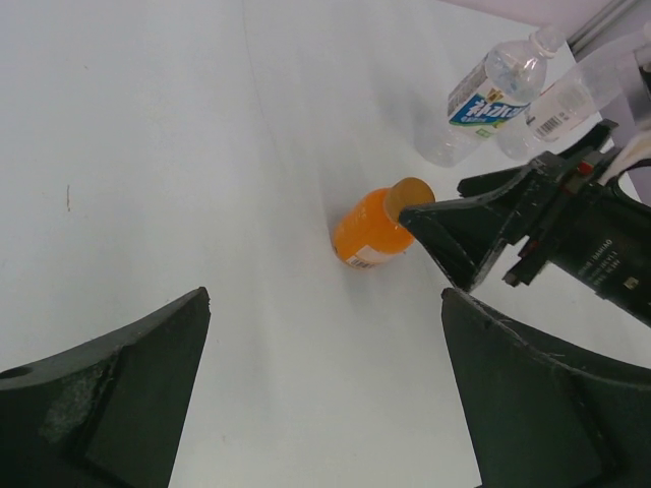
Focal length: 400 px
### Is it the orange bottle at (369, 236) or the slim bottle at (507, 78) that is farther from the gripper's fingertips?
The slim bottle

### The white cap at (547, 40) is where the orange bottle at (369, 236) has to end up. Which way does it move, left or right?
Right

### Would the gripper fingertips undershoot the white cap at (547, 40) given a forward move of 200 mm? Write 1 for yes and 0 for no.
1

